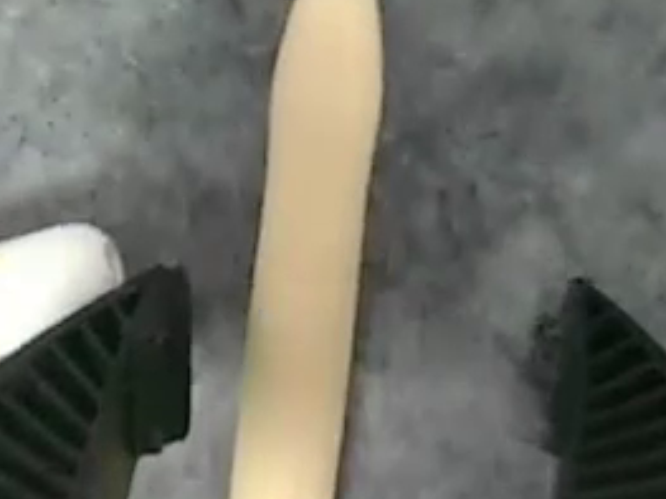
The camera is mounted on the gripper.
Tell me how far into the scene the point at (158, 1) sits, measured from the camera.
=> ~4.8 in.
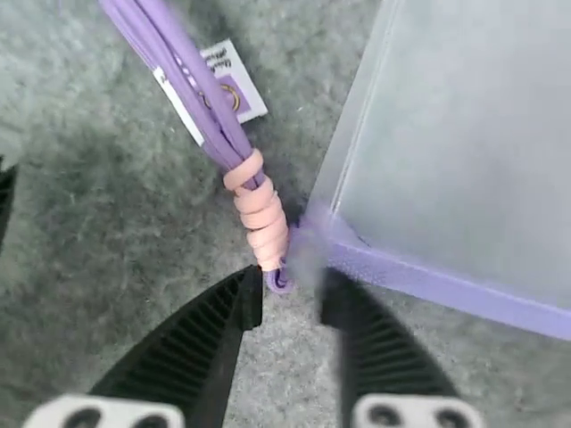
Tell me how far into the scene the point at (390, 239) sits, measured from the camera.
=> ~6.1 in.
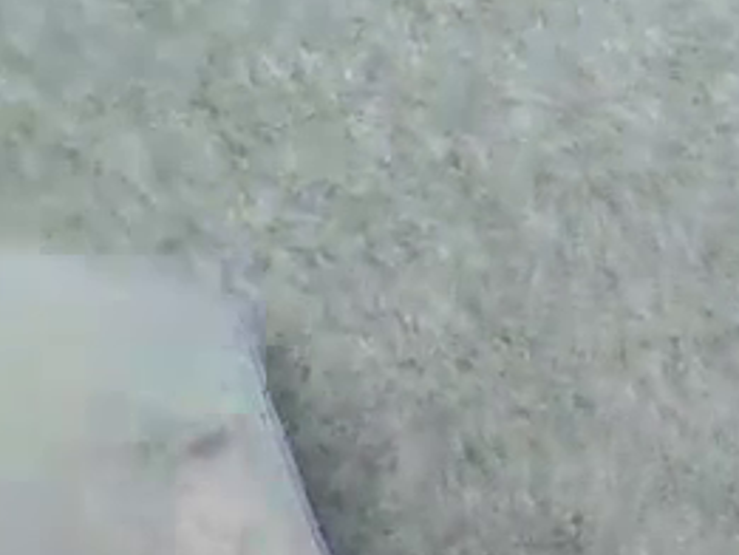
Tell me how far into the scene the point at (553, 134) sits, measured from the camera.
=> ~14.5 in.
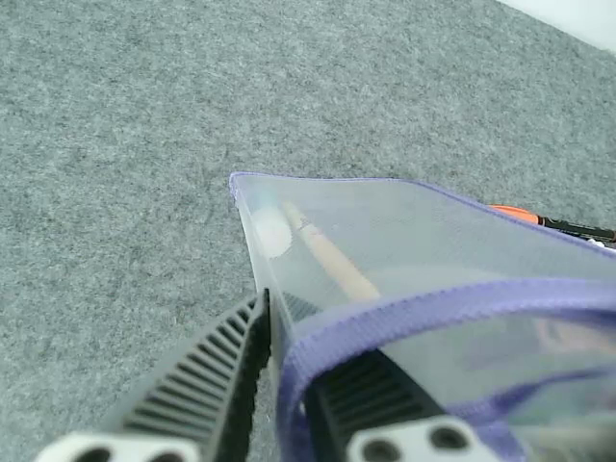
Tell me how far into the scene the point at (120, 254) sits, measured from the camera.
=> ~10.3 in.
